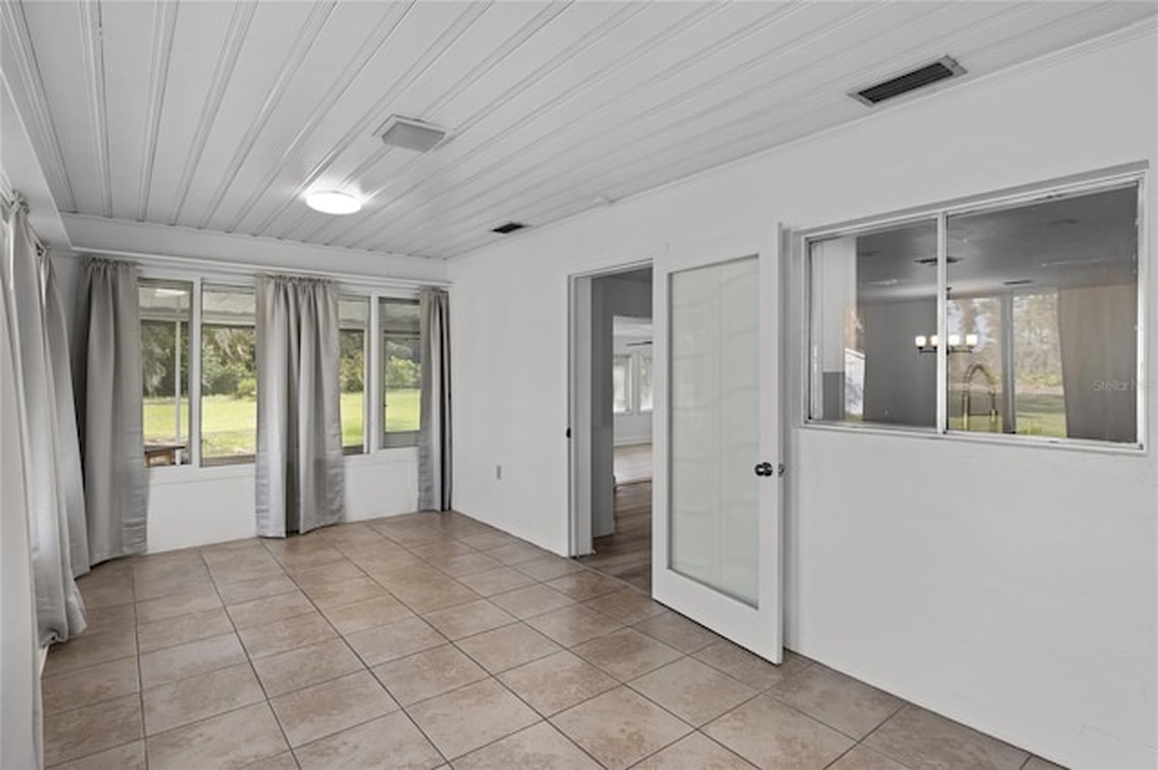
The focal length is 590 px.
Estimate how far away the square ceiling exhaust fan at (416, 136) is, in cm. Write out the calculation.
Edge pixels: (379, 127), (446, 141)
Real size ~ 33.0 cm
Size in the image = sqrt((446 - 379)**2 + (141 - 127)**2) = 68 px
Distance = focal length * real size / size in the image = 590 * 33.0 / 68 = 286.3 cm
